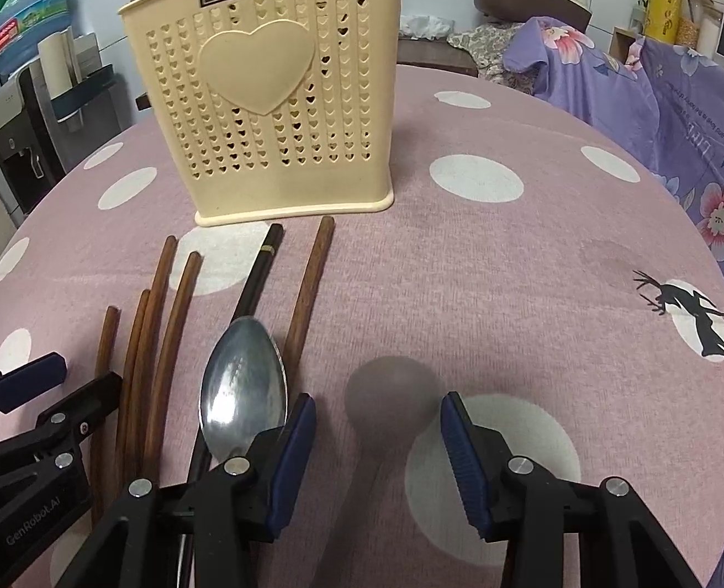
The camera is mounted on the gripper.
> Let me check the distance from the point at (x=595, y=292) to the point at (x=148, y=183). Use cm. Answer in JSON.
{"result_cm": 36.6}
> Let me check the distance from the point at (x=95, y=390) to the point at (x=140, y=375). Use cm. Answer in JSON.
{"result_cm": 2.7}
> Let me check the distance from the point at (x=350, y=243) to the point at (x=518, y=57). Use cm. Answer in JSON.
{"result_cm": 54.4}
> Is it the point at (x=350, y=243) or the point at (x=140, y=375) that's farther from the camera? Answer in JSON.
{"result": "point at (x=350, y=243)"}
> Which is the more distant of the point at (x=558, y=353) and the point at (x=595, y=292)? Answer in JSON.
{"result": "point at (x=595, y=292)"}
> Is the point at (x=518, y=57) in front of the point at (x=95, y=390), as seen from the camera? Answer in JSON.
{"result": false}
